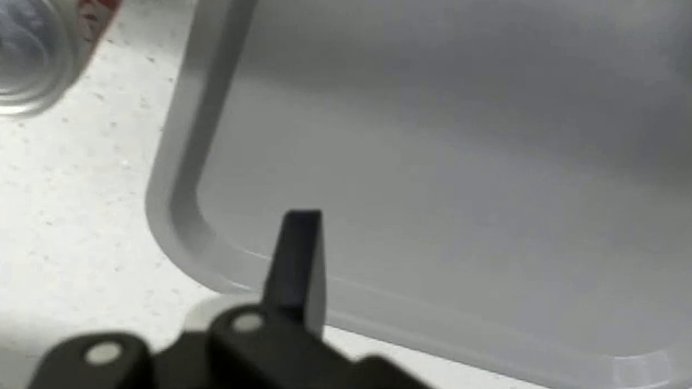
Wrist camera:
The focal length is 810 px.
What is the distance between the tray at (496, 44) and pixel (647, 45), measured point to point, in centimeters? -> 5.9 cm
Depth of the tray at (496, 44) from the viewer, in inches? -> 12.5 in
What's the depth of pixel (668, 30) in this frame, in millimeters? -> 305 mm
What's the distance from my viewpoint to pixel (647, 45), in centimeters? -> 31.1 cm
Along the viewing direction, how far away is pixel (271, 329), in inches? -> 4.4 in
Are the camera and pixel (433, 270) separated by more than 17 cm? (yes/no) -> yes
